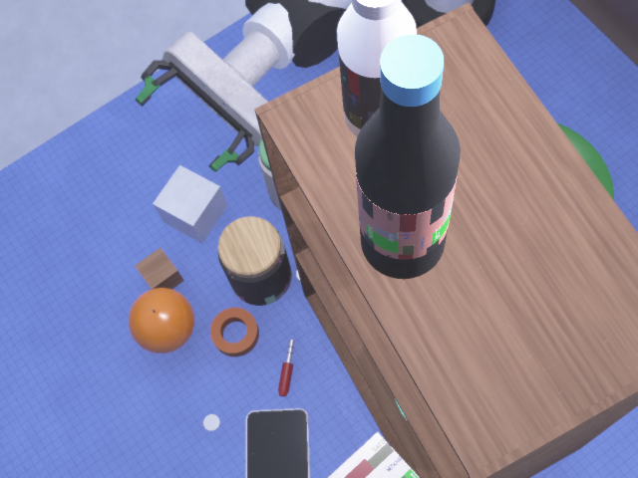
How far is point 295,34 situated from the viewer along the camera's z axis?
112.3 cm

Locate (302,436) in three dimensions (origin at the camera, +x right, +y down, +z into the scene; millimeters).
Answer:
(-19, 229, 1046)

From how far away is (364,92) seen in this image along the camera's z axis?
608mm

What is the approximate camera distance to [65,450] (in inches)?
42.01

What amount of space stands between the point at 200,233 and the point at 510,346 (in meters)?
0.59

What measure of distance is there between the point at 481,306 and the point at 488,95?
6.56 inches

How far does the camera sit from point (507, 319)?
24.27 inches

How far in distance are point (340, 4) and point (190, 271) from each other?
382 mm

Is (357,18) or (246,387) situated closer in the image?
(357,18)

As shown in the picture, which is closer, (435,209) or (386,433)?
(435,209)

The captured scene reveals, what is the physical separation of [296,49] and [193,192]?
0.729 ft

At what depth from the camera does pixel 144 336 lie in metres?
1.05

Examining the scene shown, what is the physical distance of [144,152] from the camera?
120.6 cm

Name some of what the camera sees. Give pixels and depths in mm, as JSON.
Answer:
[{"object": "cube", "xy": [190, 204], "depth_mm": 1107}]

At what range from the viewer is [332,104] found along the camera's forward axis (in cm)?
68.7

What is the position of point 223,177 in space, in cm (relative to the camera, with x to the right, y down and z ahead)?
(-12.5, -8.0, 118.5)

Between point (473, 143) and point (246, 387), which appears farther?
point (246, 387)

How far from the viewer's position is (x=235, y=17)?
1999 mm
